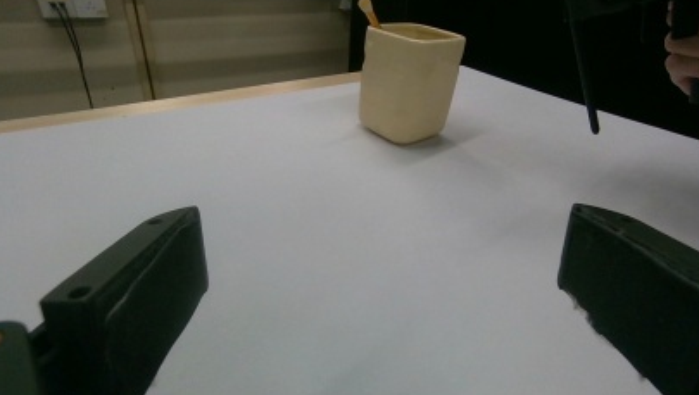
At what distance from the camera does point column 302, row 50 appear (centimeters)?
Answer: 172.3 cm, roughly.
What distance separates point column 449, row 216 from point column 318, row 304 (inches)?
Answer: About 5.5 in, straight-line.
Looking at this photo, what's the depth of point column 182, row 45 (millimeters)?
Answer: Maybe 1384 mm.
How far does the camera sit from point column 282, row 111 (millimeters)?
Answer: Somewhere near 462 mm.
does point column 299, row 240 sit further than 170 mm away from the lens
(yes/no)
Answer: yes
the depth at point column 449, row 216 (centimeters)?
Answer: 30.7 cm, roughly.
